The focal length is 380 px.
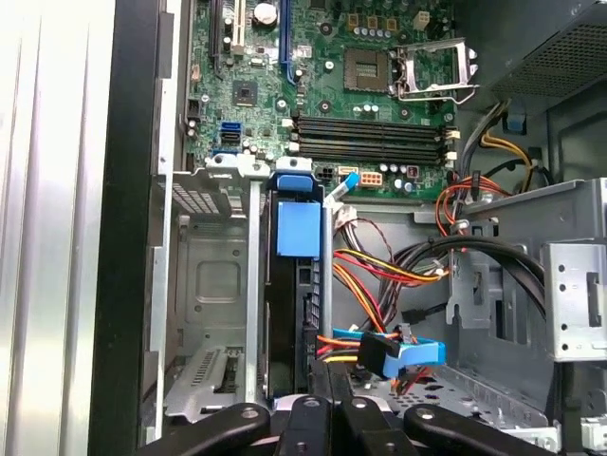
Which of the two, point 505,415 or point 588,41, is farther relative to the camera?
point 588,41

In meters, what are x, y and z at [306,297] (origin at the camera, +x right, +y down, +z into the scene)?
(0.002, 0.032, 0.184)

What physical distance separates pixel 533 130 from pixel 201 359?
377mm

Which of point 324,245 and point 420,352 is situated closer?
point 420,352

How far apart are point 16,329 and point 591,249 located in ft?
1.338

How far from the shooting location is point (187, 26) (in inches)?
12.63

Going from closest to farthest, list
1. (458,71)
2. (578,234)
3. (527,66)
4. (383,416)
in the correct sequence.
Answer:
(383,416)
(578,234)
(527,66)
(458,71)

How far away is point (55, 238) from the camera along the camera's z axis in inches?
12.35

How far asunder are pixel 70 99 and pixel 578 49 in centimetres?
40.5

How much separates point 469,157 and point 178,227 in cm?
26.6

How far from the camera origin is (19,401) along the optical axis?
11.78 inches

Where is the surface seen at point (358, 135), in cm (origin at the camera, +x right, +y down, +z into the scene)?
(4.8, -8.6, 33.1)

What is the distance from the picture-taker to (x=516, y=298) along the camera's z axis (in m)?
0.328

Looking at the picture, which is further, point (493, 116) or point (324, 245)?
point (493, 116)

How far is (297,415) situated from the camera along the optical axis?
104 millimetres

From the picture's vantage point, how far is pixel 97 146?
0.325m

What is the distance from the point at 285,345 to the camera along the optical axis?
0.180 meters

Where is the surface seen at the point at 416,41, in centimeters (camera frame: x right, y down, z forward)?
(10.8, -18.2, 35.4)

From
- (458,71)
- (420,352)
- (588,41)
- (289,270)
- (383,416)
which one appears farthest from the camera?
(458,71)

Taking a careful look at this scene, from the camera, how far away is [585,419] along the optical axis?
7.51 inches

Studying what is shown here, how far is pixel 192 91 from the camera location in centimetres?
31.9

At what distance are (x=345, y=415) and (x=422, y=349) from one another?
62 millimetres

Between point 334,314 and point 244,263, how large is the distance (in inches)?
3.63
